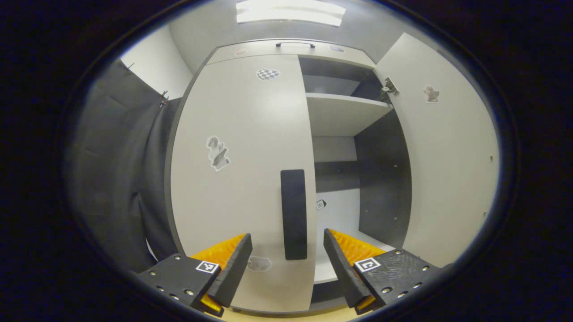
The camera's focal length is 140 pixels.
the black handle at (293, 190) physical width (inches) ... 1.2
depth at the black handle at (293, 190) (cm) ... 17.1
